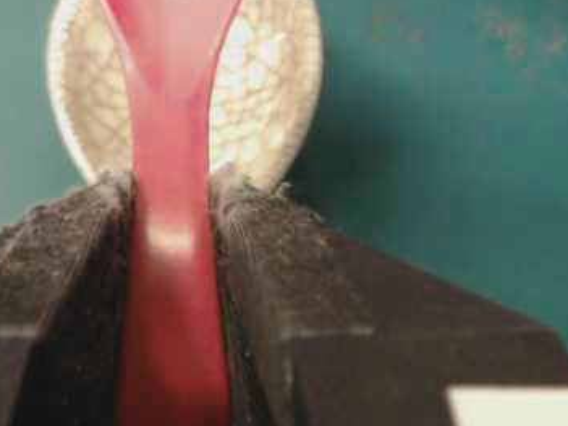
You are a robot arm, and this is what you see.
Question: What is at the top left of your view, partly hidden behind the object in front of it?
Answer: It's a rounded, cream-coloured object with a crackle pattern, which looks like a small dish.

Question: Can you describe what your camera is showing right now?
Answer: My dark gripper jaws are holding a glossy pinkish-red utensil-like object, with a cream crackle-patterned object behind it and a teal surface underneath.

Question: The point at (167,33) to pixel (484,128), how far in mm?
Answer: 117

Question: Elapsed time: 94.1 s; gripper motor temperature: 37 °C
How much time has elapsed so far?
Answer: 94.1 seconds

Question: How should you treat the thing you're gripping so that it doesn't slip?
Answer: I should keep a steady, moderate grip on it and move slowly, because its surface looks smooth and glossy.

